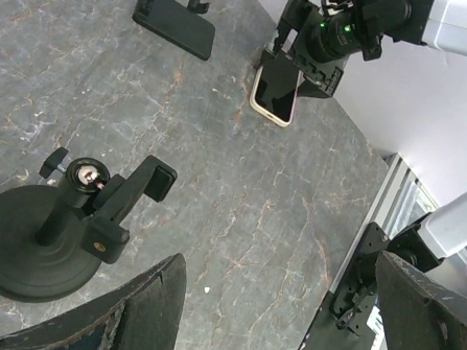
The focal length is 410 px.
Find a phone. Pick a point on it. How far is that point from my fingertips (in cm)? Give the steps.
Where the fingertips would meet: pixel (280, 259), depth ≈ 14.9 cm
Phone: pixel (277, 76), depth ≈ 62.5 cm
Forward = object depth - fingertip depth = 62.5 - 14.9 = 47.6 cm
Right of the fingertips ≈ -1.0 cm
Down from the fingertips ≈ -21.9 cm
Straight-line distance = √(forward² + right² + down²) = √(47.6² + (-1.0)² + (-21.9)²) = 52.4 cm
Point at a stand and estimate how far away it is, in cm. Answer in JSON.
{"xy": [41, 240], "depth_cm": 36.7}
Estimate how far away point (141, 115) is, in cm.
50.2
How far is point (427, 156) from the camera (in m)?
0.83
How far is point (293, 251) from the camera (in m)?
0.59
